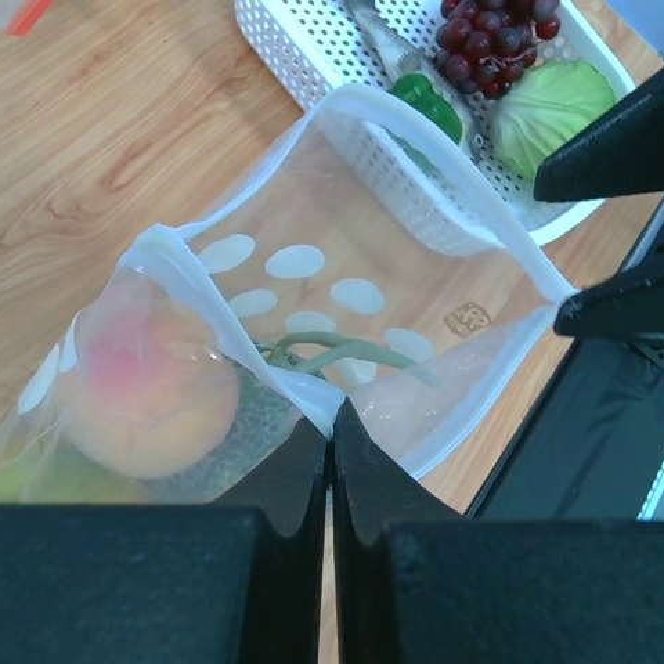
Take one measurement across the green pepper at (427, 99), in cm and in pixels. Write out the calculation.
Physical span ≈ 6.0 cm
Edges: (399, 78), (463, 127)
Apparent span = √((463 - 399)² + (127 - 78)²) = 81 px
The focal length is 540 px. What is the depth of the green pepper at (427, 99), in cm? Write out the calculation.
Depth = focal length × physical span / apparent span = 540 × 6.0 / 81 = 40.0 cm
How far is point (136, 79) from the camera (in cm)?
41.7
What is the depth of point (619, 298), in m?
0.106
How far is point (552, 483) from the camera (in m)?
0.429
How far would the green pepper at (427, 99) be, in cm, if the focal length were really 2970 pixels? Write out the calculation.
Depth = focal length × physical span / apparent span = 2970 × 6.0 / 81 = 220.0 cm
